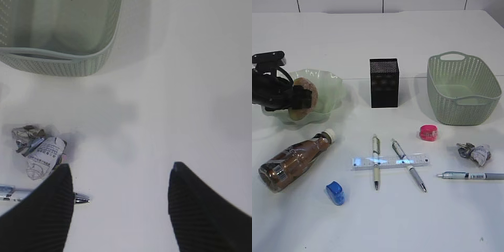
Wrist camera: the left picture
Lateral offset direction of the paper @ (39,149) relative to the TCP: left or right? left
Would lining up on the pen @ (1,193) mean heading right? no
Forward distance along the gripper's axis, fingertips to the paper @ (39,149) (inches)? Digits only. 6
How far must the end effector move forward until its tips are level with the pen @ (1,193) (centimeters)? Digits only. 13
